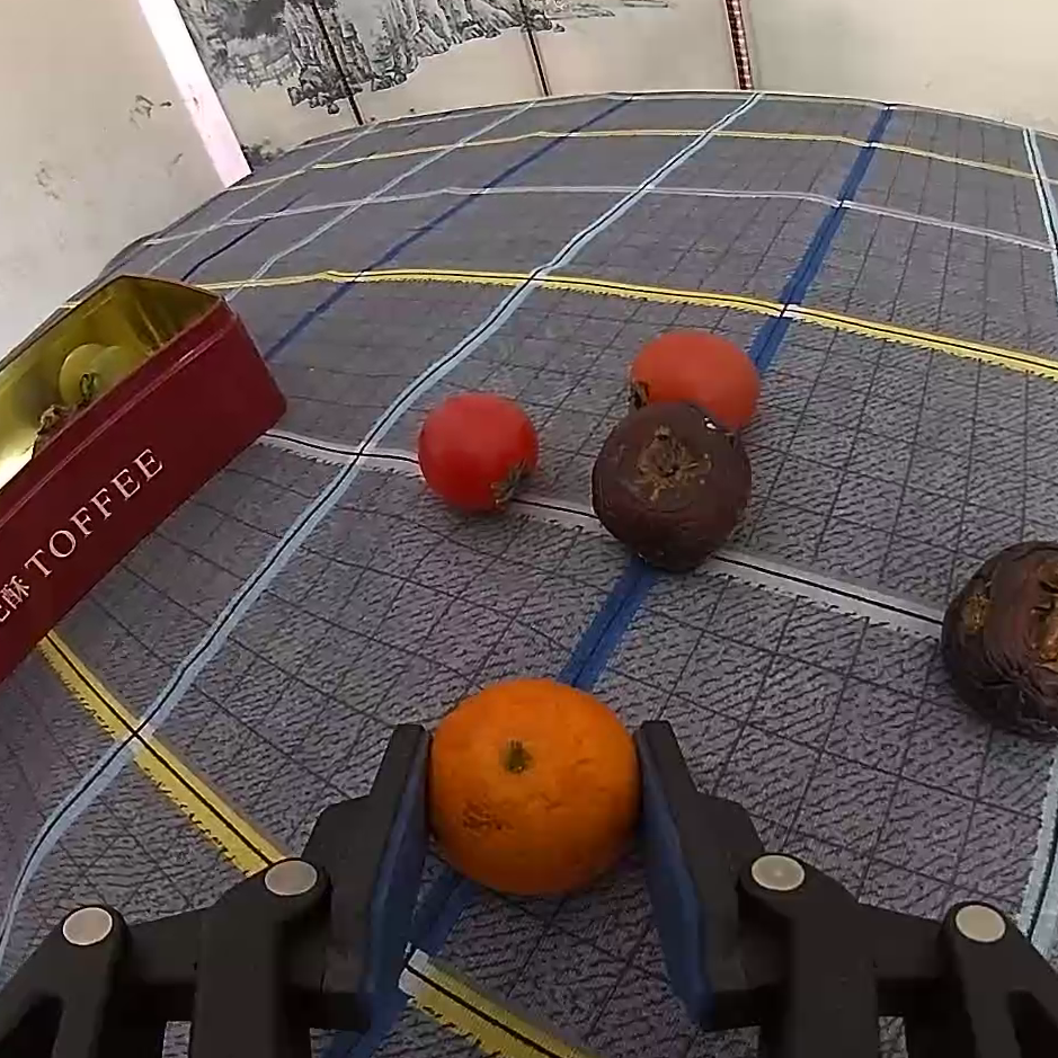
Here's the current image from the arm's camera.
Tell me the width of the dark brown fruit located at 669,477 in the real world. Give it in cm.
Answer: 3.4
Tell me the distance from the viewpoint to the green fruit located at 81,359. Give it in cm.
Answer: 28.3
